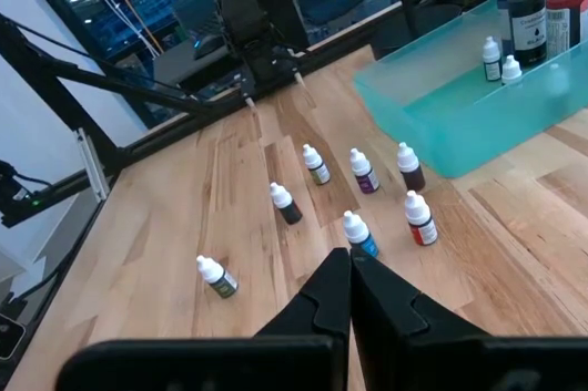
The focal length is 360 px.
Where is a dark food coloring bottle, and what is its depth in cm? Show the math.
Location: (283, 201)
Endpoints: (272, 183), (296, 222)
Size in pixels = √((296 − 272)² + (222 − 183)²) = 46 px
True size ≈ 4.7 cm
Distance = focal length × true size / size in pixels = 360 × 4.7 / 46 = 36.8 cm
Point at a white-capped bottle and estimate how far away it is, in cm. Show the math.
Location: (315, 164)
Endpoints: (305, 144), (324, 182)
Size in pixels = √((324 − 305)² + (182 − 144)²) = 42 px
True size ≈ 4.8 cm
Distance = focal length × true size / size in pixels = 360 × 4.8 / 42 = 41.1 cm
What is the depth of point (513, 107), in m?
0.31
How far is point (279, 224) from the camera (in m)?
0.39
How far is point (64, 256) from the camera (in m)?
0.54
